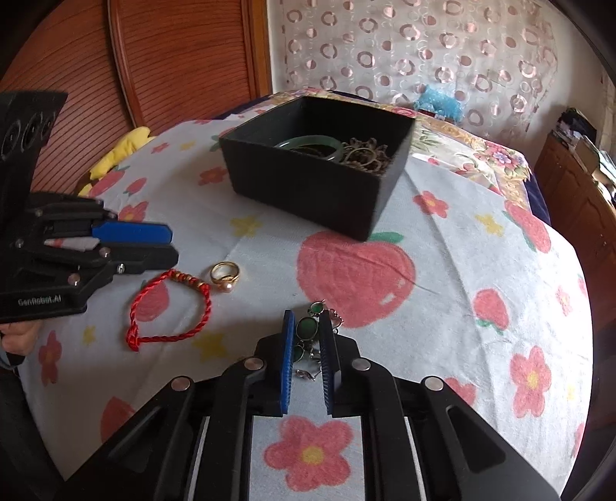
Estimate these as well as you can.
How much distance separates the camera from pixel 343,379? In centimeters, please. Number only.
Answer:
7.4
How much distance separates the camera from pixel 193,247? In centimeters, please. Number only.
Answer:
16.8
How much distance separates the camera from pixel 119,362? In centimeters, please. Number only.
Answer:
11.2
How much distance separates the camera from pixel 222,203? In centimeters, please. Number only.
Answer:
19.6
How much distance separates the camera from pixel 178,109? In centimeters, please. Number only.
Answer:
73.2
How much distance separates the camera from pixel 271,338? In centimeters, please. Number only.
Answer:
9.7
